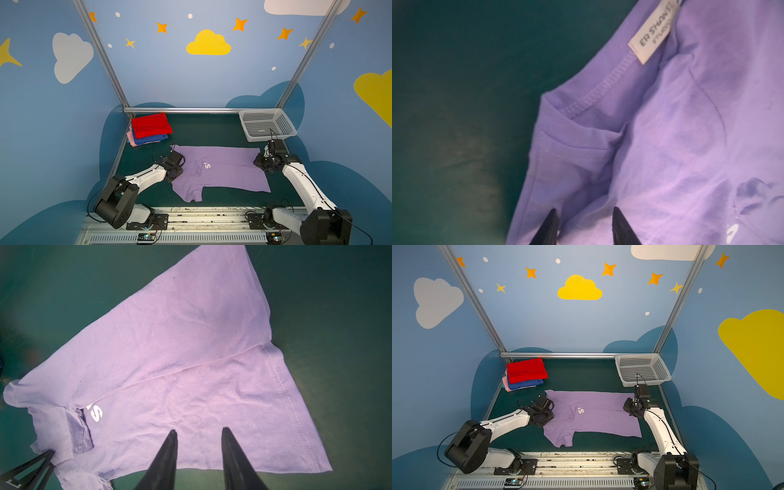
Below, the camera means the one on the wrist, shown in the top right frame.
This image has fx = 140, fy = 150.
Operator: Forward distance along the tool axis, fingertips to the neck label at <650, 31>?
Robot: The neck label at <650, 31> is 3.8cm ahead.
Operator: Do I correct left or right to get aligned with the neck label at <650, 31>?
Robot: From what I can see, right.
